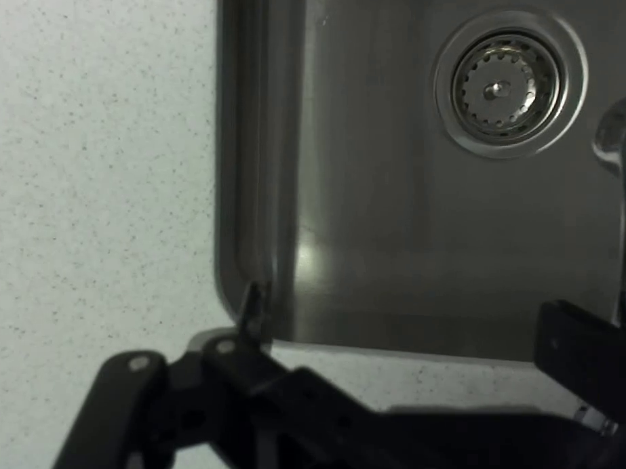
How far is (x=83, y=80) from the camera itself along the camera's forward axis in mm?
258

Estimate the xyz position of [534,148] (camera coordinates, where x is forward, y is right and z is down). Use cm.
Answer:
(40.0, 17.7, -6.9)

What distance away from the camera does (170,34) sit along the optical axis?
0.819ft

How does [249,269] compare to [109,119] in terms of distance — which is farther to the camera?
[249,269]

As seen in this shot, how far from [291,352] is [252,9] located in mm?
226

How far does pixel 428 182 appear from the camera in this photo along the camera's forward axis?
410 millimetres

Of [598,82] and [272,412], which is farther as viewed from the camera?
[598,82]

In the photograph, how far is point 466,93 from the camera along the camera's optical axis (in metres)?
0.399

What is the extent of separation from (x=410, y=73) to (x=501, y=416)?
34.2 centimetres

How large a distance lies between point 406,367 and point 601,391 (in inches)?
6.21

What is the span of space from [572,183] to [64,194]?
14.53 inches

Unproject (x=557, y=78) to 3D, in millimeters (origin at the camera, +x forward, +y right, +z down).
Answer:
(392, 192, -123)

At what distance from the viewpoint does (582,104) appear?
0.392 metres

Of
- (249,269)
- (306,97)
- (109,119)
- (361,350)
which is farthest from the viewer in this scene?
(306,97)

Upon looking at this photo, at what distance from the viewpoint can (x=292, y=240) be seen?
1.367 ft

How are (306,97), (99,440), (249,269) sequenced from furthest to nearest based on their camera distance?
(306,97) → (249,269) → (99,440)

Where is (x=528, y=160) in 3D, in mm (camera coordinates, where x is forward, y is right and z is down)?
(402, 173, -60)

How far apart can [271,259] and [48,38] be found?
0.713 ft

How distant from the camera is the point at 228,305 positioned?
286 mm

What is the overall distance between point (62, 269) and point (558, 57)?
0.383m

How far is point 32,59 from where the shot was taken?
0.258 m

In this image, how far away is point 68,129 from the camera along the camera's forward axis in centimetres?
26.4

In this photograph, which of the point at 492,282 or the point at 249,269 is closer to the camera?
the point at 249,269
